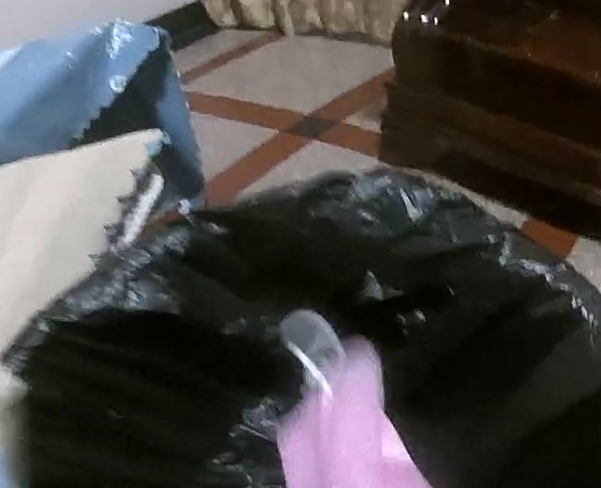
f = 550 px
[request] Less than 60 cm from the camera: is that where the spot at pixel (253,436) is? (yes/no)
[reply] Yes.
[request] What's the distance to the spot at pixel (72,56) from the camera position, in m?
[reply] 0.839 m.
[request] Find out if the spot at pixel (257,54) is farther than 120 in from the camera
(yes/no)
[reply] No.
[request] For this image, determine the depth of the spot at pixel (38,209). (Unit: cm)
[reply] 42.5 cm.
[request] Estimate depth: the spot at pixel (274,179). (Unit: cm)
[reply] 133.7 cm.
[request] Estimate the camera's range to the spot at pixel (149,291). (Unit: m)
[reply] 0.284 m.
